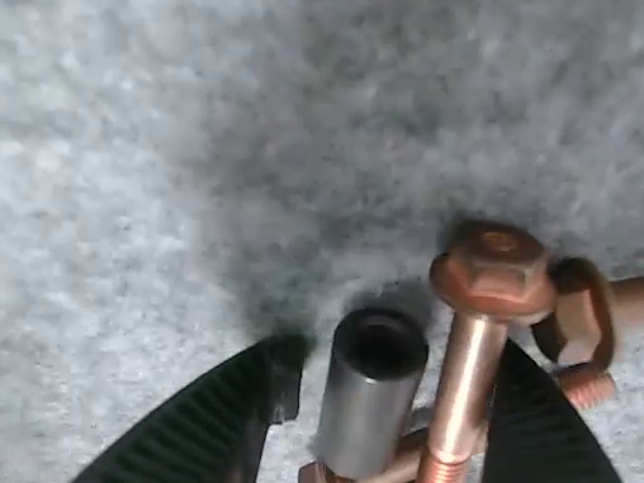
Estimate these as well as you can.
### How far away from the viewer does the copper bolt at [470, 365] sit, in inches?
Approximately 3.8 inches

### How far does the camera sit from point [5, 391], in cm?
Approximately 12.1 centimetres

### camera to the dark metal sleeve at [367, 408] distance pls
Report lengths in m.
Approximately 0.104 metres

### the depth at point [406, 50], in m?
Approximately 0.079 metres

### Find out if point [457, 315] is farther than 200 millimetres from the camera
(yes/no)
No

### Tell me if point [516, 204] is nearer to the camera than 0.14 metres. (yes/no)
Yes

